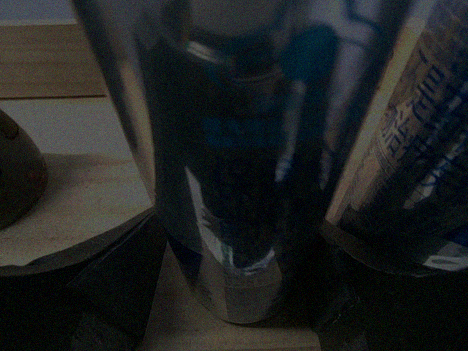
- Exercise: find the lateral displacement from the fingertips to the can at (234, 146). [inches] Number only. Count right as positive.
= 0.2
